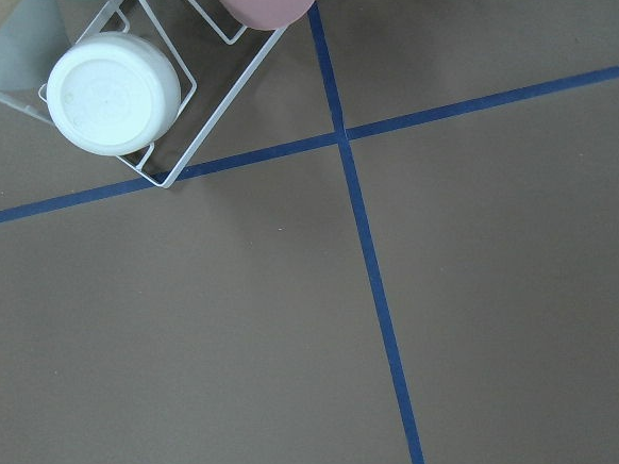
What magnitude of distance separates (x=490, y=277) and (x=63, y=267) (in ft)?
1.18

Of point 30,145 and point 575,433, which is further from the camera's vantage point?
point 30,145

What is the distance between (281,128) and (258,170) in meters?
0.04

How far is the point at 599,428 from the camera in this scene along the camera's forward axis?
397mm

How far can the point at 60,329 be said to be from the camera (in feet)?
1.39

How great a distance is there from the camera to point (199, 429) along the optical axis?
0.42 m

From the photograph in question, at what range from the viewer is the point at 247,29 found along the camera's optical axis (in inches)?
16.43

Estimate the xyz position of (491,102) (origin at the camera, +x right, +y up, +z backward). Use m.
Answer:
(0.151, 0.107, -0.405)

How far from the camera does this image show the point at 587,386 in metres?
0.40

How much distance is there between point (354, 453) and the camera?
409 mm

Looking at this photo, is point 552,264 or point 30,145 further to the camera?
point 30,145

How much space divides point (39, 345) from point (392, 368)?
298 mm

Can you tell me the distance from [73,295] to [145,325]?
66mm

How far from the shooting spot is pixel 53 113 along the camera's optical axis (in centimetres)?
25.7

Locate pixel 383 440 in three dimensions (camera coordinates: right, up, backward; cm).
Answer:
(6.1, -17.1, -40.7)

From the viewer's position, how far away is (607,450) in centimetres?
39.7

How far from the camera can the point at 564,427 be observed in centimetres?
39.9

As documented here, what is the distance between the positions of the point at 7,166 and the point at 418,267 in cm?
36.0

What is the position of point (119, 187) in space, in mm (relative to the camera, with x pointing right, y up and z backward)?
(-161, 38, -423)

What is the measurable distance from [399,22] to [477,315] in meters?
0.25
